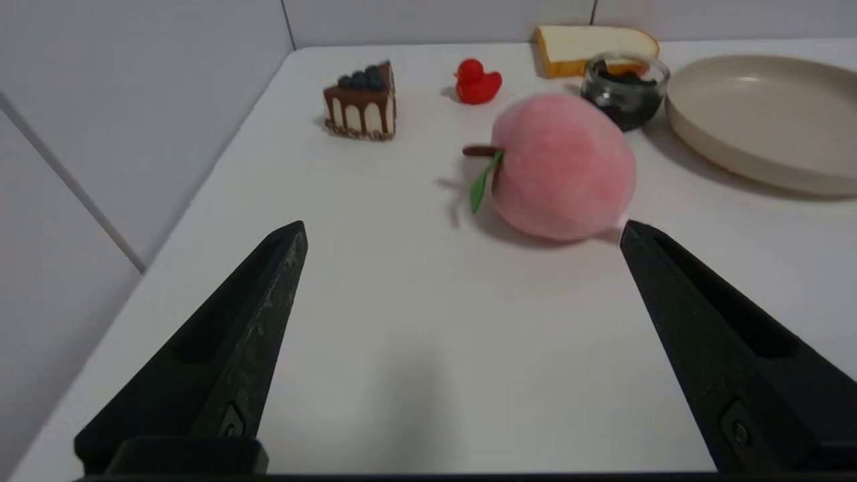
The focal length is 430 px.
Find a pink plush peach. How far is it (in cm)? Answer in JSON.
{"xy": [560, 168], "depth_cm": 28.4}
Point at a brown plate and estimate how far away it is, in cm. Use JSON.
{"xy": [736, 158], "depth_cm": 35.0}
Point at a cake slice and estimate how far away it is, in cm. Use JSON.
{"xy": [359, 100], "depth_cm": 40.9}
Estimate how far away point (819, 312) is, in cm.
28.1
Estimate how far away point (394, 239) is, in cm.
34.4
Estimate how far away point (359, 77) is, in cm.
42.0
